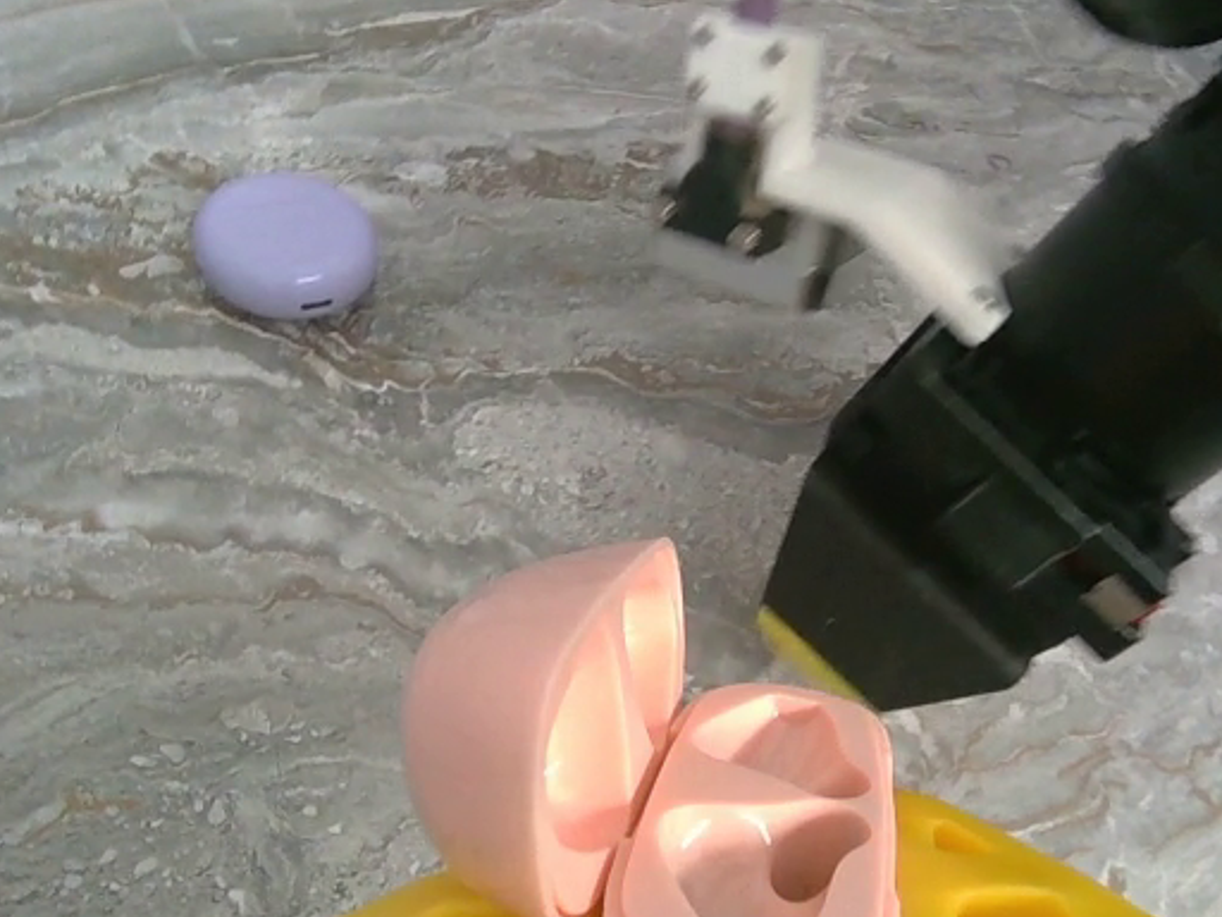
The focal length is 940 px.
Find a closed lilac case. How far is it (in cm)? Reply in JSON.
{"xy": [285, 247], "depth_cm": 26.6}
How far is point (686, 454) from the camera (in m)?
0.292
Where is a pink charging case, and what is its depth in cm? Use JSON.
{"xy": [748, 884], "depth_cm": 7.1}
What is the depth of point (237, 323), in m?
0.270
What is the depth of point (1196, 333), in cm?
14.6
